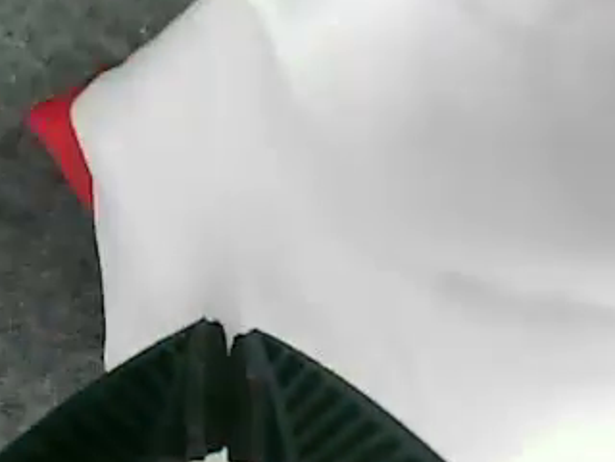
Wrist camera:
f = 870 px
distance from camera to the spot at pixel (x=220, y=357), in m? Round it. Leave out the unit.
0.13
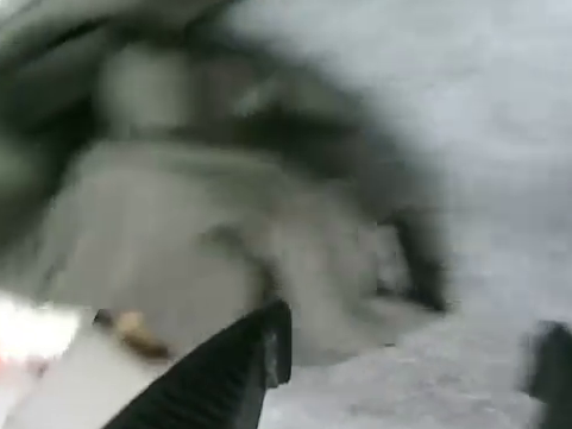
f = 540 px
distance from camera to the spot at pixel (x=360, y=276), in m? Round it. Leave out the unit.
0.18
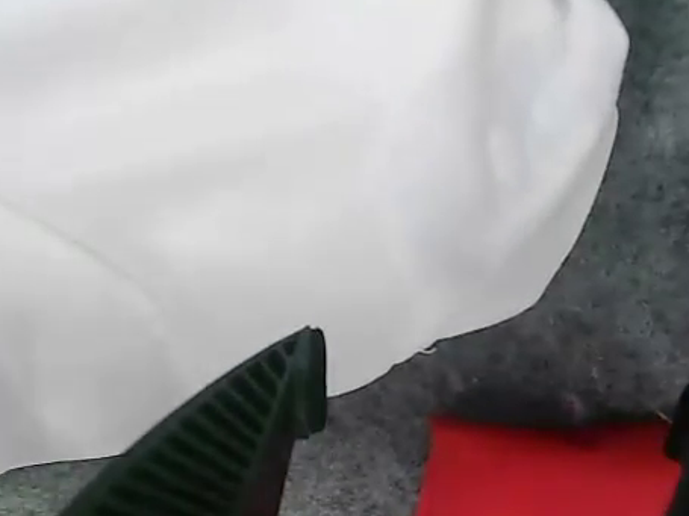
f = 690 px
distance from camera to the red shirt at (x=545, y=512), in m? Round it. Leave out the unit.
0.19
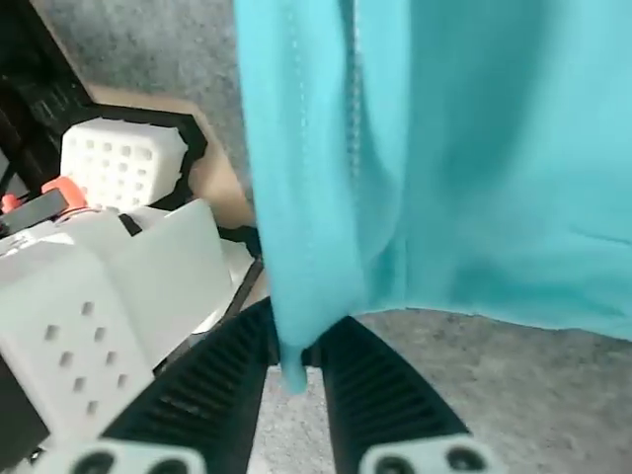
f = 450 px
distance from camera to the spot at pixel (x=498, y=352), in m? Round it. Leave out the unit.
0.17
